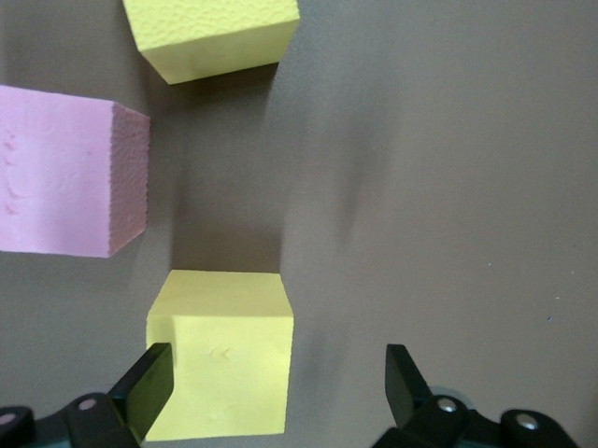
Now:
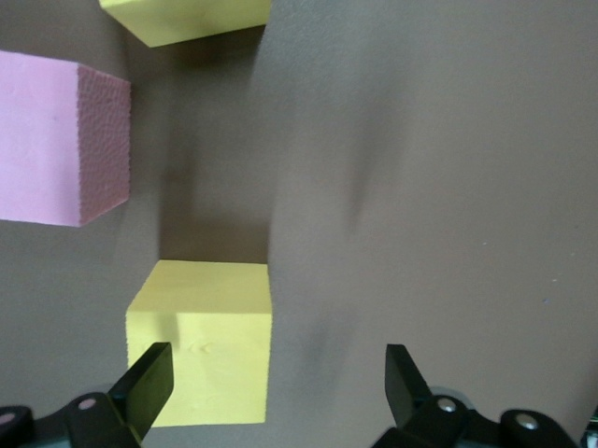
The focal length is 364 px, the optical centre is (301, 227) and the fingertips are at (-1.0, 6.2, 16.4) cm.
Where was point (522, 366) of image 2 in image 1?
[527, 377]
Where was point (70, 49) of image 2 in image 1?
[94, 87]
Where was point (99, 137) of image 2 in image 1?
[125, 170]
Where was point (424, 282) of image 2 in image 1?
[427, 297]
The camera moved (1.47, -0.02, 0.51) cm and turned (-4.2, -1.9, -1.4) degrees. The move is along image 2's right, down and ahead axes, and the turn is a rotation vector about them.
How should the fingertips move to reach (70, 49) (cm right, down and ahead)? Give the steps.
In image 1: (94, 87)
Lens distortion: small
Corrected for the turn = (94, 87) rotated by (4.2, 1.9, 1.4) degrees = (107, 53)
Disparity in x = 107 - 70 = 37 px
Pixels from centre = 107 - 301 = -194 px
Depth = (focal length * move right - pixels from centre * move ahead) / disparity = (364 * 1.47 - (-194) * 0.51) / 37 = (535.08 - (-98.94)) / 37 = 634.02 / 37 = 17.1 cm
Right of the camera: about -11.0 cm
Down from the camera: about -8.5 cm
Offset = (right, down, depth) - fingertips = (-11.0, -8.5, 17.1) - (-1.0, 6.2, 16.4) = (-10.0, -14.7, 0.7) cm
Between the fingers? no
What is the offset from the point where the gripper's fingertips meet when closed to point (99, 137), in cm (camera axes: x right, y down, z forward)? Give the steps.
In image 1: (125, 170)
Lens distortion: small
Corrected for the turn = (125, 170) rotated by (4.2, 1.9, 1.4) degrees = (139, 139)
Disparity in x = 139 - 99 = 40 px
Pixels from centre = 139 - 301 = -162 px
Depth = (focal length * move right - pixels from centre * move ahead) / disparity = (364 * 1.47 - (-162) * 0.51) / 40 = (535.08 - (-82.62)) / 40 = 617.7 / 40 = 15.4 cm
Right of the camera: about -8.7 cm
Down from the camera: about -3.9 cm
Offset = (right, down, depth) - fingertips = (-8.7, -3.9, 15.4) - (-1.0, 6.2, 16.4) = (-7.7, -10.1, -1.0) cm
Between the fingers? no
